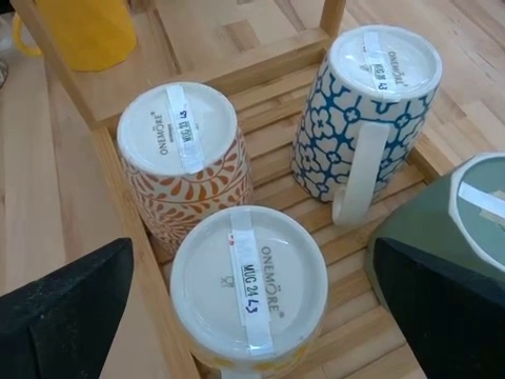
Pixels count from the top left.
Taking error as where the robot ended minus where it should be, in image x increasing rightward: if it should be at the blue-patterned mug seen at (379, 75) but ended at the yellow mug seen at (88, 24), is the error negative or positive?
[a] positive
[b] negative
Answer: b
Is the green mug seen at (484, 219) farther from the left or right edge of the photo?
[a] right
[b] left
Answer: b
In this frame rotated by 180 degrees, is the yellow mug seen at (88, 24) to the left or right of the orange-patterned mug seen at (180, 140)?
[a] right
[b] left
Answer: a
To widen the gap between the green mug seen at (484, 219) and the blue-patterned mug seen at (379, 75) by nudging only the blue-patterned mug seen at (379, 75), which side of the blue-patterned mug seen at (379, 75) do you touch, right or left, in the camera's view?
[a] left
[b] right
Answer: b
